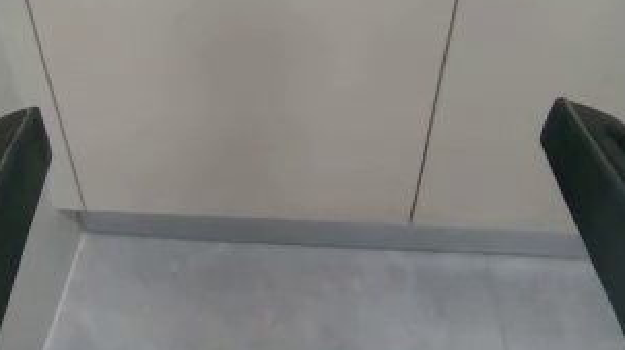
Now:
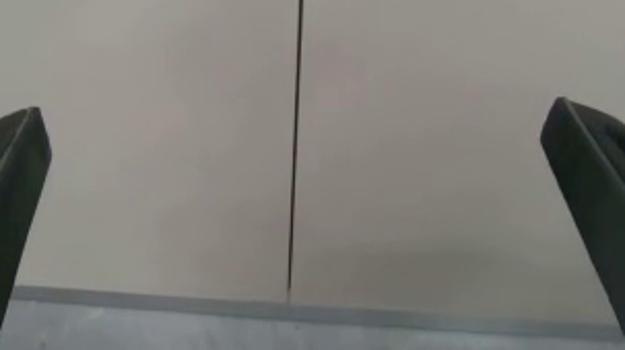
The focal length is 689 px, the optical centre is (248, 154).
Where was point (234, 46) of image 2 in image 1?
out of view
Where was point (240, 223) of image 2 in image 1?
[380, 143]
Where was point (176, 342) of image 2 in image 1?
[296, 270]
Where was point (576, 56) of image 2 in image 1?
out of view
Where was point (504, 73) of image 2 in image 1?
out of view
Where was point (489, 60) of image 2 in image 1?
out of view
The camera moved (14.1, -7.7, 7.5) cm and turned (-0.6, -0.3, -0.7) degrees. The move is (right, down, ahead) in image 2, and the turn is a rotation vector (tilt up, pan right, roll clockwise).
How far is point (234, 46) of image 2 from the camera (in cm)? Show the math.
In image 1: out of view, so can't triangulate
Depth ≈ 46.9 cm
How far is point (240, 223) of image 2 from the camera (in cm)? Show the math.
In image 1: (380, 143)
Lens distortion: small
Without the rotation = (380, 143) rotated by (0.6, 0.3, 0.7) degrees = (384, 137)
Parallax in x = 384 − 240 = 144 px
Pixels from centre = 384 − 248 = 136 px
Depth = (focal length × move right − pixels from centre × move ahead) ÷ parallax = (689 × 14.1 − 136 × 7.5) ÷ 144 = (9714.9 − 1020) ÷ 144 = 8694.9 ÷ 144 = 60.4 cm
